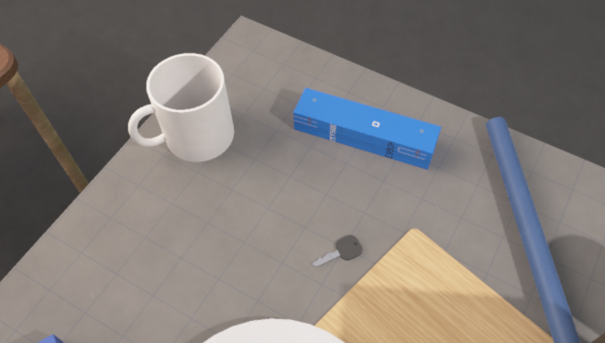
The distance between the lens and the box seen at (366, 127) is 28.0 inches.
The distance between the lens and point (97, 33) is 67.1 inches.
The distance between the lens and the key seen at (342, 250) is 26.1 inches.
